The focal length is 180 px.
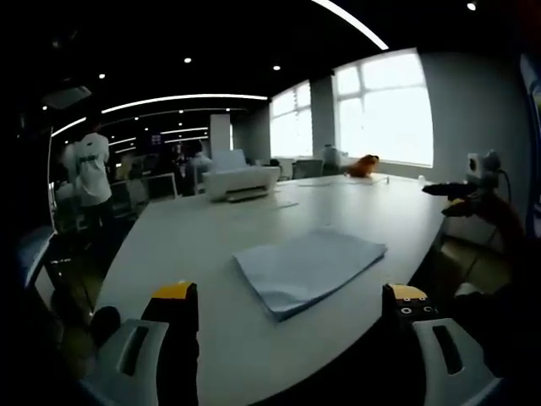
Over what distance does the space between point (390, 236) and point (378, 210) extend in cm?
25.5

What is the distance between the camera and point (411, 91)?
5.406 feet

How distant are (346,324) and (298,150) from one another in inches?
155.69

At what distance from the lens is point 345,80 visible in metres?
2.488

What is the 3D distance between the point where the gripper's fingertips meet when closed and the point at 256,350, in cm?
13.7

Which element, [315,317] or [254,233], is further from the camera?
[254,233]

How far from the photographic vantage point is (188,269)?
0.319 m

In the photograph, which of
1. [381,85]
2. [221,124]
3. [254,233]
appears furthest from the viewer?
[221,124]

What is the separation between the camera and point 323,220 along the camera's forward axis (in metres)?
0.589

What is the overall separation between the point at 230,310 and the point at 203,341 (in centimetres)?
7.0

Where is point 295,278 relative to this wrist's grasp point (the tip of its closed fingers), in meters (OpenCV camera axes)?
(0.019, 0.086, 0.178)

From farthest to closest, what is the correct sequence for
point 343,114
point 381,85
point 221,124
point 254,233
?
point 221,124 > point 343,114 > point 381,85 > point 254,233

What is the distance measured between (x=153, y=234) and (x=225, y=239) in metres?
0.286

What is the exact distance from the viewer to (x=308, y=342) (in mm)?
172

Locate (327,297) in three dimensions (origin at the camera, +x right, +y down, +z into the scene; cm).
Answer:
(6.6, 15.1, 25.3)

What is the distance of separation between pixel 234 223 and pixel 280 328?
1.420 feet

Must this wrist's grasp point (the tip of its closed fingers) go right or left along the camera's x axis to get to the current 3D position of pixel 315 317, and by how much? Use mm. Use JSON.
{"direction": "right", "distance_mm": 44}

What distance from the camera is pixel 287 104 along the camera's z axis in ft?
12.803

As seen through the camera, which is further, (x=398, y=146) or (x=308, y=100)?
(x=308, y=100)

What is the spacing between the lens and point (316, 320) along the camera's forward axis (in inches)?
8.15

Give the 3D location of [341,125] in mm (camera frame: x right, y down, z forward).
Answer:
(975, -1366, 2826)

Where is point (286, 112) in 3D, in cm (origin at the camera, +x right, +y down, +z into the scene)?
(1.2, -220.9, 397.6)

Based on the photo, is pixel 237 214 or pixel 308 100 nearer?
pixel 237 214

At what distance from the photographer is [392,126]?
6.805 feet

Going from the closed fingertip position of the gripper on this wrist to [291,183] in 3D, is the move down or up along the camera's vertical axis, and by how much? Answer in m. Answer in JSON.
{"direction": "up", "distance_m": 0.205}

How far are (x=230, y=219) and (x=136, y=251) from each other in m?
0.354

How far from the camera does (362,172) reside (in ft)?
5.474
